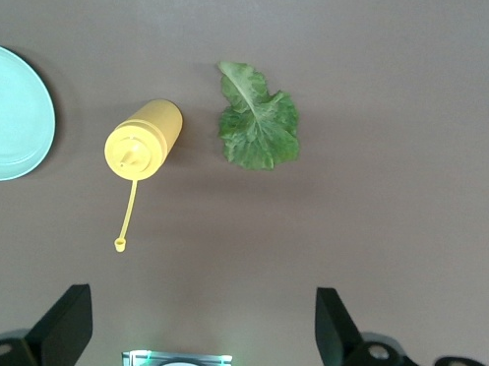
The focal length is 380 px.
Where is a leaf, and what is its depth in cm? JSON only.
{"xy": [260, 121], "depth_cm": 54.4}
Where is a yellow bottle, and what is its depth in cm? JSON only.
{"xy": [137, 148], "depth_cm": 39.4}
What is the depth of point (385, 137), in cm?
56.4
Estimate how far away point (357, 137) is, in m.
0.56
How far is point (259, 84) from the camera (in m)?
0.53
